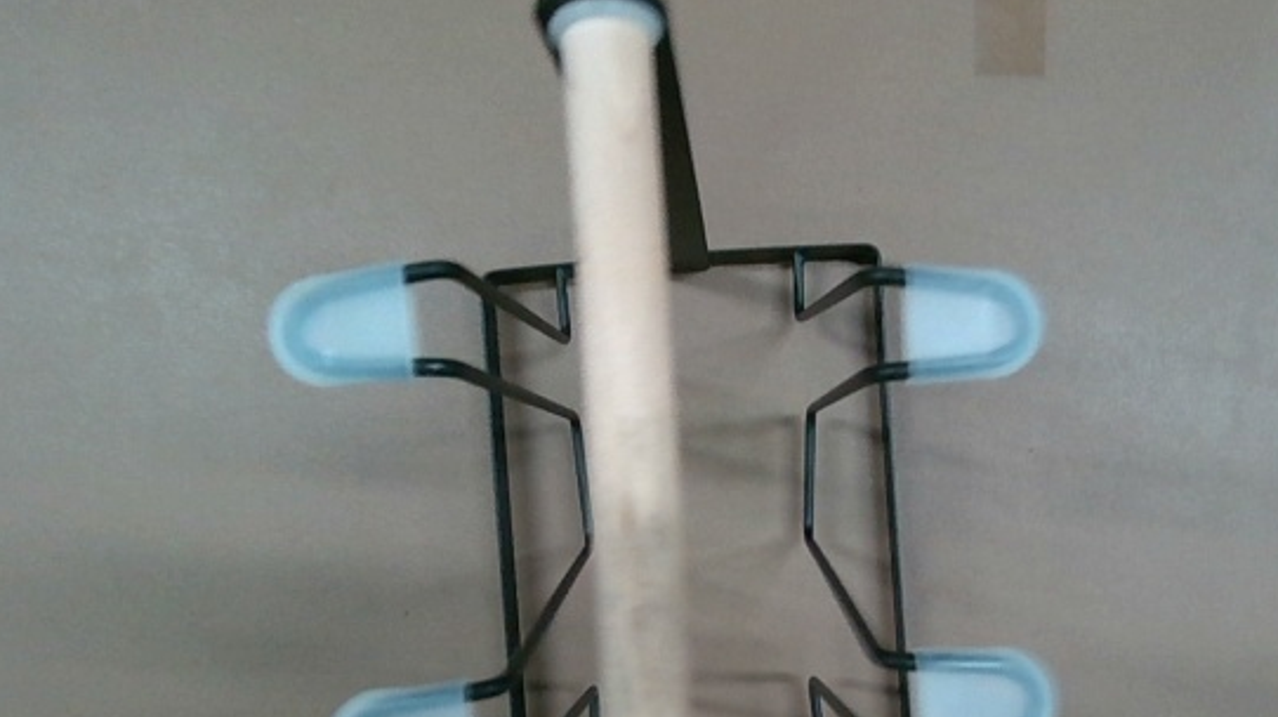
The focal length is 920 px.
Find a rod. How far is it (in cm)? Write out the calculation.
Location: (607, 48)
Edge pixels: (594, 527), (679, 523)
Size in pixels = √((679 - 594)² + (527 - 523)²) = 85 px
True size ≈ 1.2 cm
Distance from the camera = focal length × true size / size in pixels = 920 × 1.2 / 85 = 13.0 cm
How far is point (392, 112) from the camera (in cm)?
30.6
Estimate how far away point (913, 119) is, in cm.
30.5
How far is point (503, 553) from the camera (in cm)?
30.7
